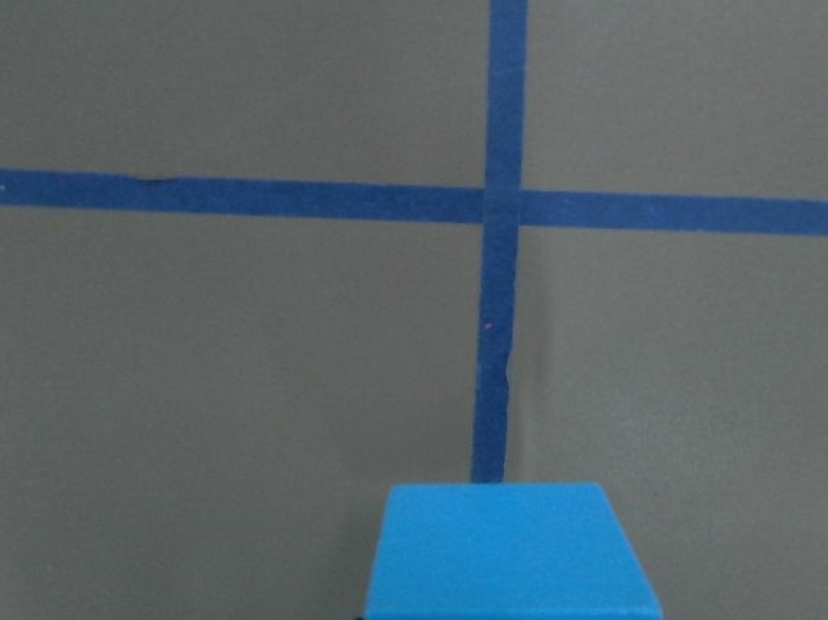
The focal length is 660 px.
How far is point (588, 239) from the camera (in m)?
0.186
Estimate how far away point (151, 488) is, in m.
0.196
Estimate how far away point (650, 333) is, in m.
0.191
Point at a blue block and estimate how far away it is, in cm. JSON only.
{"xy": [477, 558], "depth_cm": 12.8}
